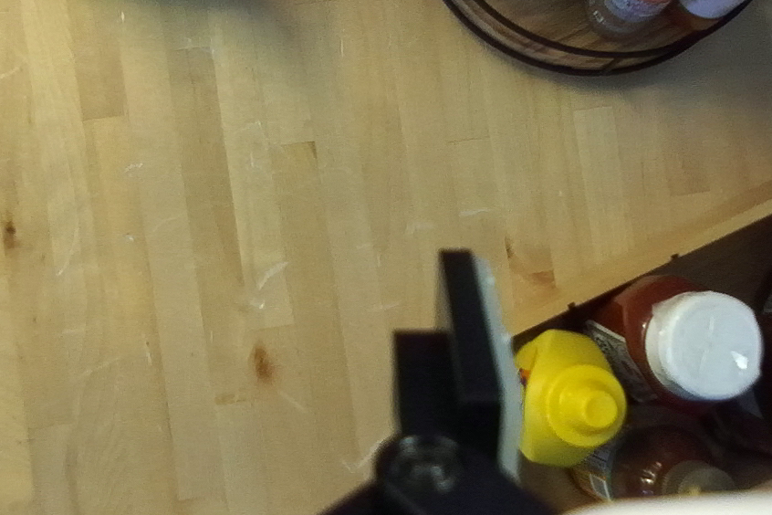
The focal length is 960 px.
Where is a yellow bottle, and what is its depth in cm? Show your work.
Position in the image: (572, 419)
Endpoints: (568, 331), (575, 464)
Size in the image = √((575 - 568)² + (464 - 331)²) = 133 px
True size ≈ 6.7 cm
Depth = focal length × true size / size in the image = 960 × 6.7 / 133 = 48.4 cm
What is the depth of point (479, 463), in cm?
11.4
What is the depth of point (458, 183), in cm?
61.2
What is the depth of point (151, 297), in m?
0.592
